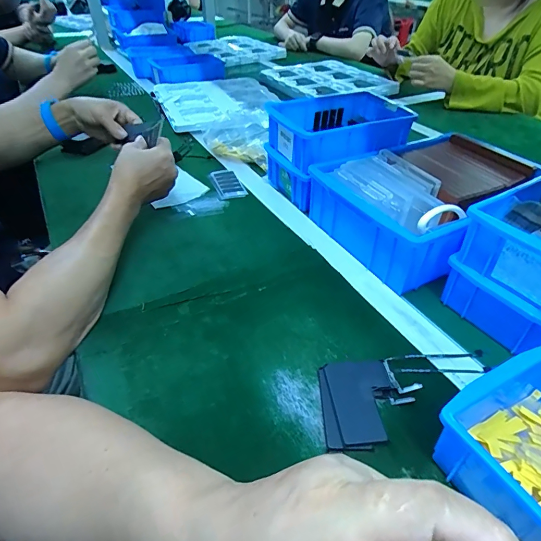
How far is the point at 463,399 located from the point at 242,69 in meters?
1.44

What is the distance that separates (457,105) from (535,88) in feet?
0.61

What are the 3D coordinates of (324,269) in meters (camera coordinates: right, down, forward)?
(0.067, -0.002, 0.474)

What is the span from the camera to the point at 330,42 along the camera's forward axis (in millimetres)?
1510

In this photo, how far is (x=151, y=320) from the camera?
0.40 metres

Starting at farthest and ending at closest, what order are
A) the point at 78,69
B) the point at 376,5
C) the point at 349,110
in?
the point at 376,5
the point at 78,69
the point at 349,110

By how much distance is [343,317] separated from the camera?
1.349ft

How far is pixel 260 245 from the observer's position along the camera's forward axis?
507 millimetres

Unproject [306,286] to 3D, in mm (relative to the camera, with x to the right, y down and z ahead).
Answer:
(43, 19, 449)

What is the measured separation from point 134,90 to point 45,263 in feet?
3.01

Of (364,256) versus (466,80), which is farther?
(466,80)

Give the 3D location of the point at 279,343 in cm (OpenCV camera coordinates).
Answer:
(0.9, 7.3, 38.1)

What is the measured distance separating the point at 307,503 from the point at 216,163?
643 millimetres

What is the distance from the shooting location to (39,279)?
348mm

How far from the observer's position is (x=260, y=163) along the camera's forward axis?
27.27 inches

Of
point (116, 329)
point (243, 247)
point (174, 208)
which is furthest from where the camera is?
point (174, 208)

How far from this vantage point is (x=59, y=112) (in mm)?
637

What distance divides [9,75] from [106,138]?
2.008 ft

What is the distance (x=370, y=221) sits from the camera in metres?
0.42

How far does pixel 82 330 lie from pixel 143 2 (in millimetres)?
1695

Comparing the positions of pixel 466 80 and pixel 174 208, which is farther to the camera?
pixel 466 80

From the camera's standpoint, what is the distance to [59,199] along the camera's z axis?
61.5 cm

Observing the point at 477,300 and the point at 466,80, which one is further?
the point at 466,80
